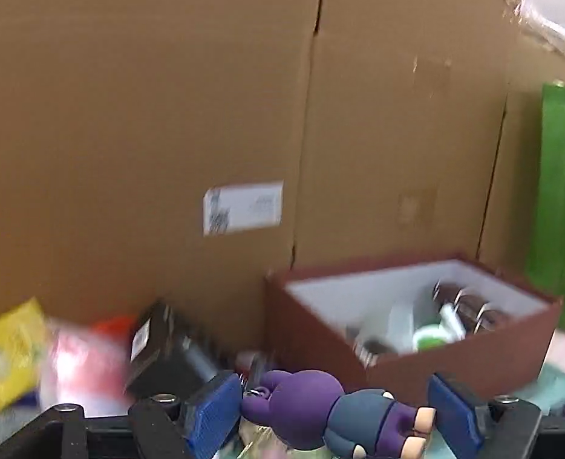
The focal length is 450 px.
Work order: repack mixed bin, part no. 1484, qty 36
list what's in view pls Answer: A purple and dark teal figurine between blue gripper fingers, an open reddish-brown box with assorted items in it, a yellow packet, a pink and white packet, a black box-like item, something green at the right edge, and cardboard behind it all.
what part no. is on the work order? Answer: Part no. 1484
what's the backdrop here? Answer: Tall brown cardboard panels with a white printed label stuck on them.
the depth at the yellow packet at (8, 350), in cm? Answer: Depth: 31.4 centimetres.
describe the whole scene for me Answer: A gripper with blue fingers has a small purple and dark teal figurine between its fingertips in the foreground. Behind it are an open reddish-brown box holding various items on the right and a jumble of packets and a black object on the left. Tall brown cardboard fills the background.
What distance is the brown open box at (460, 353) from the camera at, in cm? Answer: Around 34.8 centimetres.
